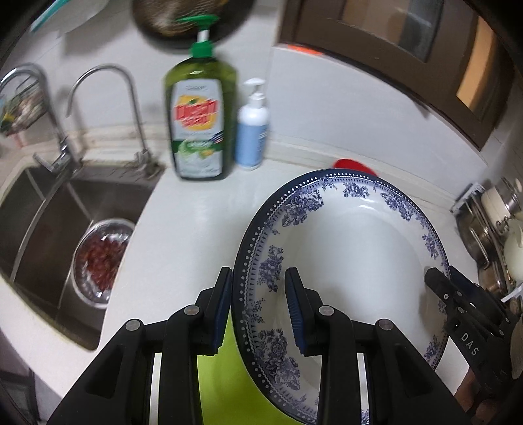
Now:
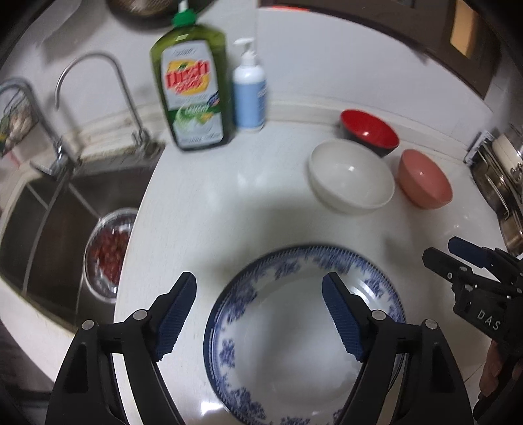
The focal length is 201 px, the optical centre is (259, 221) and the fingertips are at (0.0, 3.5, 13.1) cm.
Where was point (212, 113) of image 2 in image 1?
[213, 150]
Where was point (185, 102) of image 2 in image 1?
[190, 136]
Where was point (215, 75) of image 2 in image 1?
[222, 116]
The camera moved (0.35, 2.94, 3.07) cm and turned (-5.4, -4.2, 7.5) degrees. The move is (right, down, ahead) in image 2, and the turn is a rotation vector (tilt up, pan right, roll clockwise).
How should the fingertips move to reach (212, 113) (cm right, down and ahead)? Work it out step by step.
In image 1: (213, 150)
Lens distortion: too large to triangulate
Depth by eye ≈ 26.6 cm
Right of the camera ≈ -7.1 cm
Down from the camera ≈ -16.4 cm
From the fingertips = (right, down, depth) - fingertips = (-7.1, -16.4, 26.6) - (0.0, 3.5, 13.1) = (-7.1, -19.9, 13.5) cm
Between the fingers? no
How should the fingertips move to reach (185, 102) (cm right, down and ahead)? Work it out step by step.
In image 1: (190, 136)
Lens distortion: too large to triangulate
Depth by eye ≈ 23.8 cm
Right of the camera ≈ -10.6 cm
Down from the camera ≈ -17.1 cm
From the fingertips = (right, down, depth) - fingertips = (-10.6, -17.1, 23.8) - (0.0, 3.5, 13.1) = (-10.6, -20.6, 10.7) cm
Between the fingers? no
